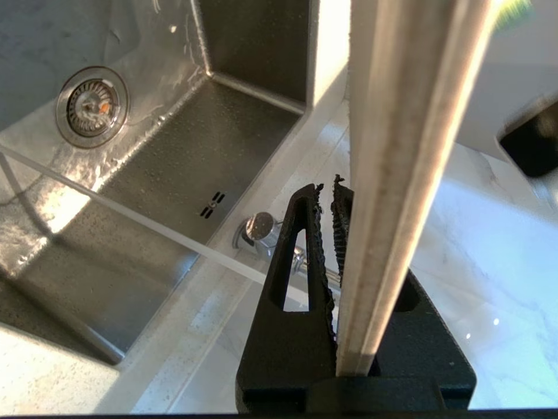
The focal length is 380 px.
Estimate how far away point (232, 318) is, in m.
0.546
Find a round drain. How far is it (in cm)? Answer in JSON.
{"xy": [93, 96], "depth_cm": 46.8}
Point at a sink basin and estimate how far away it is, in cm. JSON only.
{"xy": [36, 258], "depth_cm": 48.4}
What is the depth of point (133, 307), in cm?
46.8
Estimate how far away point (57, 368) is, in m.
0.315
